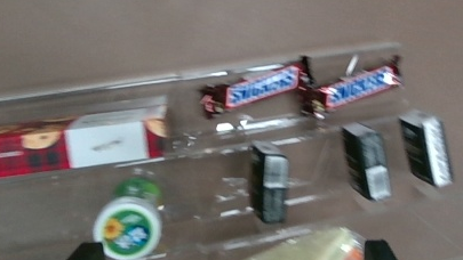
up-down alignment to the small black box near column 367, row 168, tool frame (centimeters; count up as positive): -6
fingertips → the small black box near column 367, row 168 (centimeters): 32
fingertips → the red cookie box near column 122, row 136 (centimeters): 32
